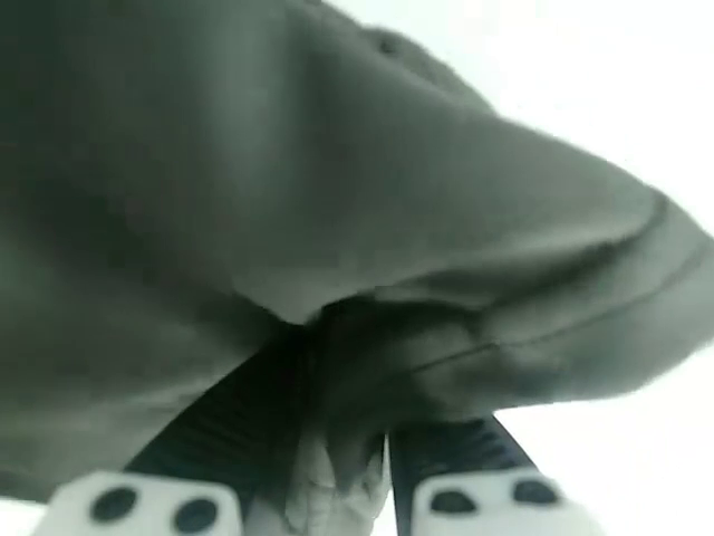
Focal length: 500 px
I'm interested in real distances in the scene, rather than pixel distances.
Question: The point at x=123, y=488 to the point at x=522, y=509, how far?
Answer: Approximately 0.059 m.

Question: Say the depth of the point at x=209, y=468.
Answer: Approximately 0.084 m.

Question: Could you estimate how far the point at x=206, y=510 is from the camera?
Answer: Approximately 0.073 m.

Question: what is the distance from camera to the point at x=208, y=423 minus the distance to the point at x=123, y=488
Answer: Approximately 0.021 m.

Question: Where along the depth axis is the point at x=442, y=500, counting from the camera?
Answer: Approximately 0.075 m.

